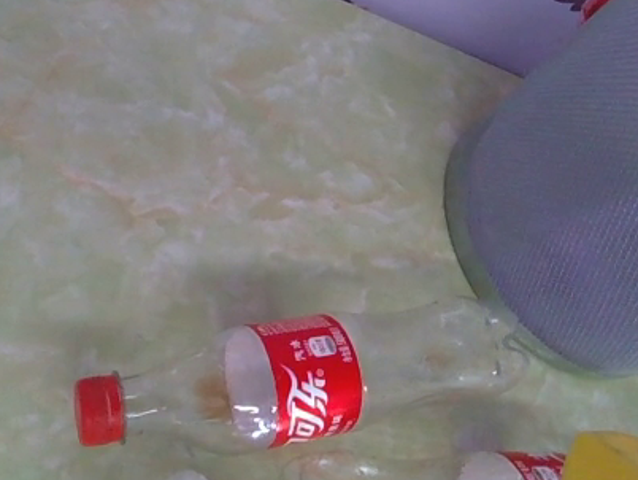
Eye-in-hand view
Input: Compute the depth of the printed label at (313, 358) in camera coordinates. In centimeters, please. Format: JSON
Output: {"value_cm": 29.2}
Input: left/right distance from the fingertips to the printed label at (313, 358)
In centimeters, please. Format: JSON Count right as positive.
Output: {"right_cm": 2.8}
